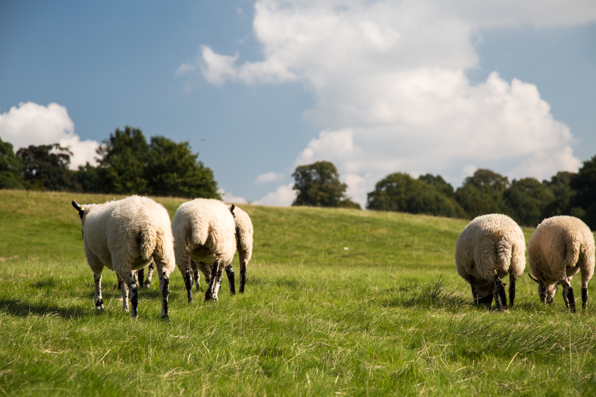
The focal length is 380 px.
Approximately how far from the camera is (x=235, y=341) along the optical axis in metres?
4.46

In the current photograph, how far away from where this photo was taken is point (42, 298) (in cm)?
697

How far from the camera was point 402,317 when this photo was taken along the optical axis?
598 cm

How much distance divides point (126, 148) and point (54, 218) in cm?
4726

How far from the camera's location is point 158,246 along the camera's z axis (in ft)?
20.6

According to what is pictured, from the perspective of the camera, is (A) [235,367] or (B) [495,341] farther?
(B) [495,341]

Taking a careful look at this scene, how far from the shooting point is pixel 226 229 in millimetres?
8234

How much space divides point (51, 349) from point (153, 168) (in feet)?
204

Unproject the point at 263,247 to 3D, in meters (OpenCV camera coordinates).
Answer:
(-2.60, 3.66, 28.05)

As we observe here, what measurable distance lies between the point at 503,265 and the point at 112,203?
26.8ft

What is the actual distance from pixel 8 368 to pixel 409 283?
389 inches

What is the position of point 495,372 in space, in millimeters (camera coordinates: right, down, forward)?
(2107, 1855, 4023)

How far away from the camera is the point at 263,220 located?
36188 mm

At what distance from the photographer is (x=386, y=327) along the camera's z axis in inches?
219

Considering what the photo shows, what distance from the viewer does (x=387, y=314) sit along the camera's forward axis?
619 cm

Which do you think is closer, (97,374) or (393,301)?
(97,374)

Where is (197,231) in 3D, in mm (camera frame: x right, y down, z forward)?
(-2058, 673, 7758)

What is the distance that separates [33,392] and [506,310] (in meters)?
7.88

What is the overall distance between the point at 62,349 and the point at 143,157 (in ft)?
214

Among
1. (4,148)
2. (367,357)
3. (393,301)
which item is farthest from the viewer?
(4,148)

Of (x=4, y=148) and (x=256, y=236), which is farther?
(x=4, y=148)

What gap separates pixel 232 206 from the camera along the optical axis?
8.98 meters

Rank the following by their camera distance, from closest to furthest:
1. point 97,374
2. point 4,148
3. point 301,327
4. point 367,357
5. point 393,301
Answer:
point 97,374 → point 367,357 → point 301,327 → point 393,301 → point 4,148
